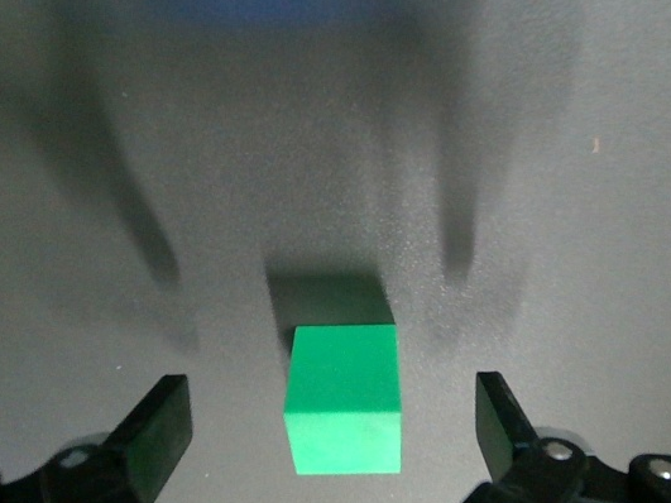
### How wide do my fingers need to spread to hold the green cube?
Approx. 34 mm.

